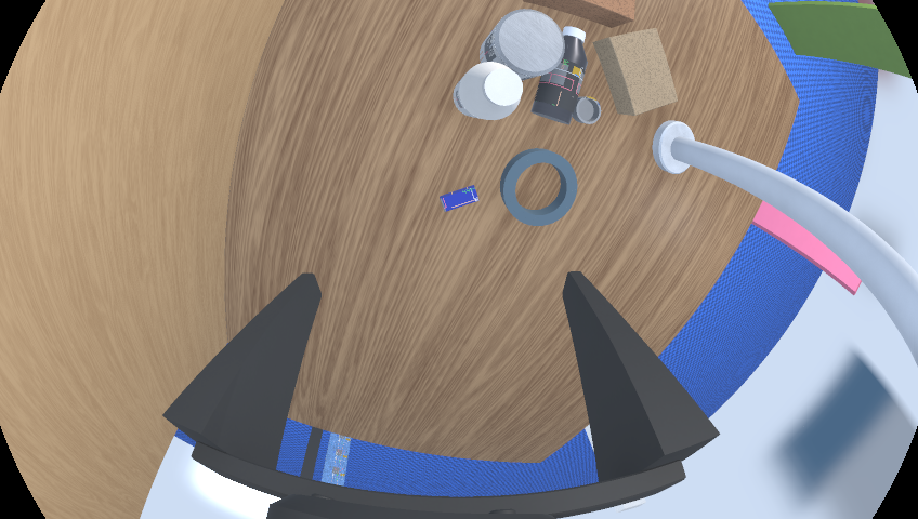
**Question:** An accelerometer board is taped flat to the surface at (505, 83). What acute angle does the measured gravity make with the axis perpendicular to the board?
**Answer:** 0°

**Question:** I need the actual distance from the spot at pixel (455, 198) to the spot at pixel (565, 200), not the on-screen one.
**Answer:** 15.7 centimetres

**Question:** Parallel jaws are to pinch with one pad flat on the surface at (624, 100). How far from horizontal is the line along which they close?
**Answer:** 0°

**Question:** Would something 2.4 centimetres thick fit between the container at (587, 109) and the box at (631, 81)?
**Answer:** yes

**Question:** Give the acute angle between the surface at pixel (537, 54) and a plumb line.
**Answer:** 90°

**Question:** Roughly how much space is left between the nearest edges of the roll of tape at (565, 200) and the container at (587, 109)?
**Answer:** 5.8 centimetres

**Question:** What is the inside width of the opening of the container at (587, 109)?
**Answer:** 3.3 centimetres

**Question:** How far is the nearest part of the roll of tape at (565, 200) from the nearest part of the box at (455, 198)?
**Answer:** 3.3 centimetres

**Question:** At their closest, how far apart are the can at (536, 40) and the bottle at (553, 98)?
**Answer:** 0.8 centimetres

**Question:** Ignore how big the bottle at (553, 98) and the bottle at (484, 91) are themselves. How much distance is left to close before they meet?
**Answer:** 4.3 centimetres

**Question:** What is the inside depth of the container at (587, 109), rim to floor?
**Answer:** 1.6 centimetres

